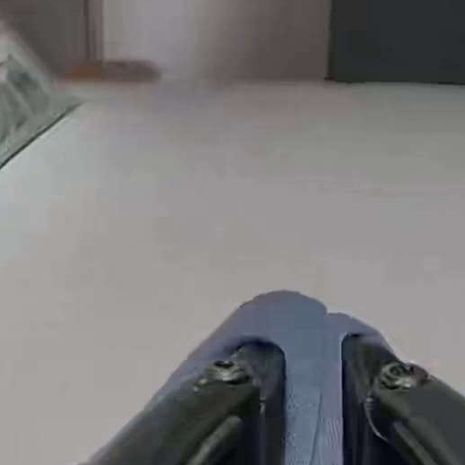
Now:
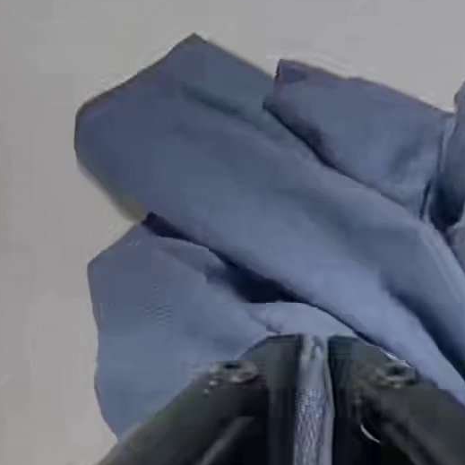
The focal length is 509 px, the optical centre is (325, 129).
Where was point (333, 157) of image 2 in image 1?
out of view
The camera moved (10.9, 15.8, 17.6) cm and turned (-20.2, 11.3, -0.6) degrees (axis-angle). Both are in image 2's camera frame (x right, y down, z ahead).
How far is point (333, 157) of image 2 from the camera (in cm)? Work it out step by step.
Same point in image 1: out of view, so can't triangulate
Estimated depth ≈ 23.5 cm
